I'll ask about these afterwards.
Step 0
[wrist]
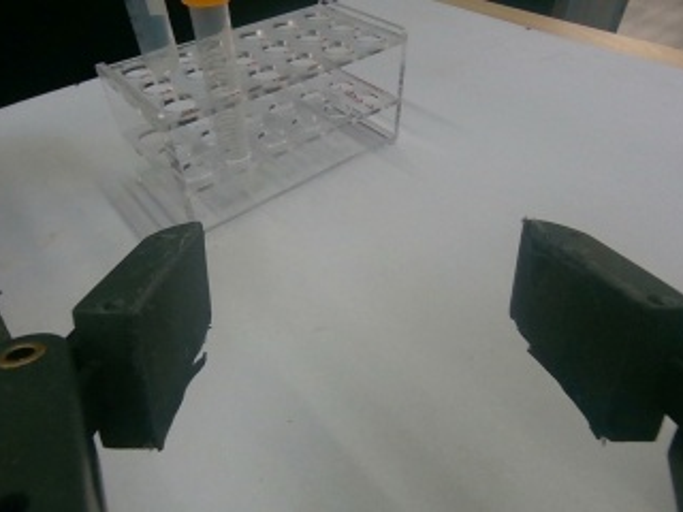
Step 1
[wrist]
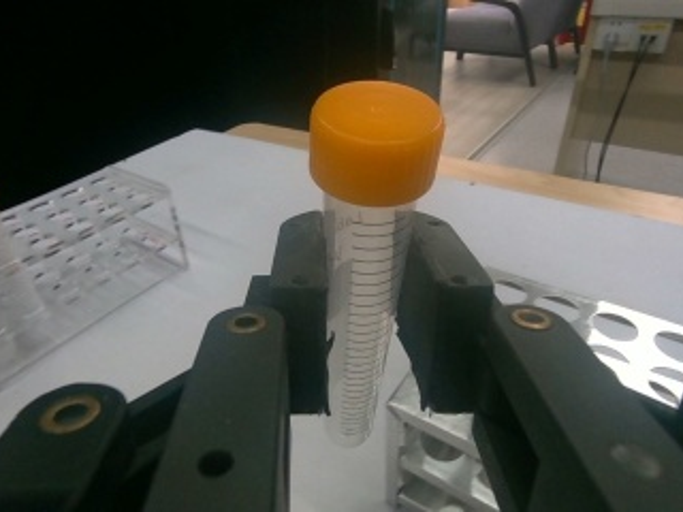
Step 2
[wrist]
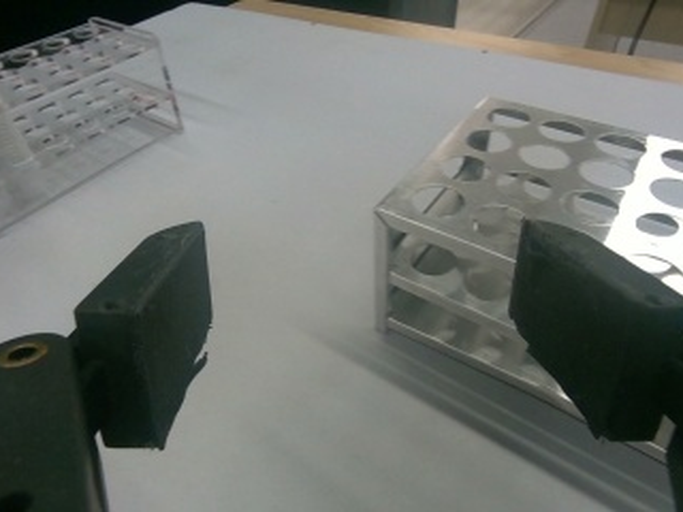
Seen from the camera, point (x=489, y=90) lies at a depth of fifteen inches.
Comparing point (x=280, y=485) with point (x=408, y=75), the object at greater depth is point (x=408, y=75).
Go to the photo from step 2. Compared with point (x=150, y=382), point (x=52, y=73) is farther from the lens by nine inches.
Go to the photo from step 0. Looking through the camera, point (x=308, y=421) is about seven inches away.
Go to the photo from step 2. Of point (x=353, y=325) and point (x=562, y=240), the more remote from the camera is point (x=353, y=325).
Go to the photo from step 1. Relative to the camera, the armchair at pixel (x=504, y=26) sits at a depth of one hundred twenty-one inches.
